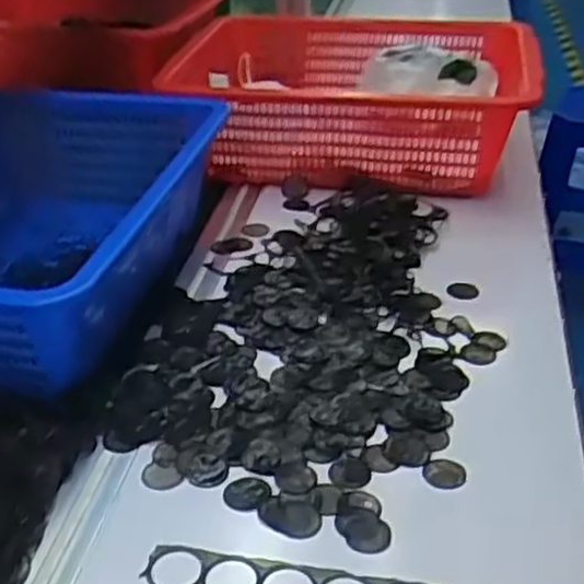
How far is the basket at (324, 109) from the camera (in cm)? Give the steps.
Opposite edges: (153, 88), (541, 99)
Physical size ≈ 44.5 cm
Size in pixels = sqrt((541 - 153)^2 + (99 - 88)^2) = 388 px
Focal length ≈ 840 px
Depth = focal length * physical size / size in pixels = 840 * 44.5 / 388 = 96.3 cm
